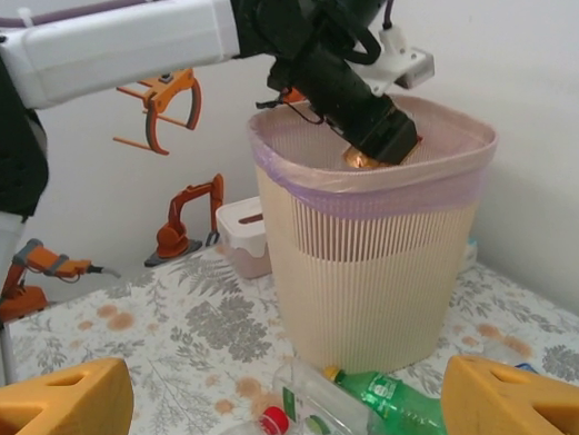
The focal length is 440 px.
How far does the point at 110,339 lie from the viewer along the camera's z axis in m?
0.635

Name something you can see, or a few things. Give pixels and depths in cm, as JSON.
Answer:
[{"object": "green bottle", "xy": [403, 407], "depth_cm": 46.1}, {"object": "bin", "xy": [372, 270], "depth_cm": 45.8}]

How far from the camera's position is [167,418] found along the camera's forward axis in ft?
1.701

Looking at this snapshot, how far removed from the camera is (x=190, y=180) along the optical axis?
846 mm

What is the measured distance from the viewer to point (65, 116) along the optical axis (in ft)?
2.216

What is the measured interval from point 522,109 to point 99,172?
2.266 feet

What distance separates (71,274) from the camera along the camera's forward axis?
30.79 inches

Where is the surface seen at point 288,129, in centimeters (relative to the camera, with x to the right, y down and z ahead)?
(-0.2, -11.8, 58.8)

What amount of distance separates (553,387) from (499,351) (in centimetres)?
56.9

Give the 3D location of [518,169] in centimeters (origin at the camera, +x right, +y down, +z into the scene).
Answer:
(36.8, -7.7, 70.5)

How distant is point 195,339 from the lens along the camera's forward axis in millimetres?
630

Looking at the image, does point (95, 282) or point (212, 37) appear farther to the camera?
point (95, 282)

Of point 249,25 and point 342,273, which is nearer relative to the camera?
point 249,25

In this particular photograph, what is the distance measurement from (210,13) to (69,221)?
52.9cm

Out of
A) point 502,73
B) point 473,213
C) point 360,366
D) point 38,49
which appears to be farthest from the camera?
point 502,73

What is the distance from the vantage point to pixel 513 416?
6.7 centimetres

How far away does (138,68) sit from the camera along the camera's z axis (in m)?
0.347

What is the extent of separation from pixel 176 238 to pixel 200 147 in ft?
0.628
